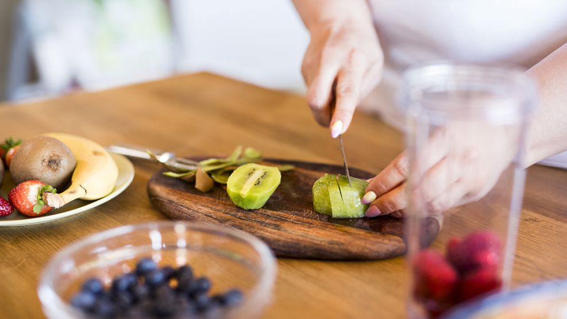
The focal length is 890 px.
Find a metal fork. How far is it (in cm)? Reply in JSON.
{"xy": [158, 157], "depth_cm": 89.9}
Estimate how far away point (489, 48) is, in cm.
94.6
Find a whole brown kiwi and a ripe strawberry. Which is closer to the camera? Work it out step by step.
Whole brown kiwi: pixel (43, 162), depth ≈ 80.1 cm
Ripe strawberry: pixel (475, 252), depth ≈ 61.2 cm
Depths: 61.2 < 80.1
Closer: ripe strawberry
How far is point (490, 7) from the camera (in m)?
0.914
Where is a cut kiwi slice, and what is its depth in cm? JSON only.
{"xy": [339, 196], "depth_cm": 77.2}
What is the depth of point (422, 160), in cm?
63.4
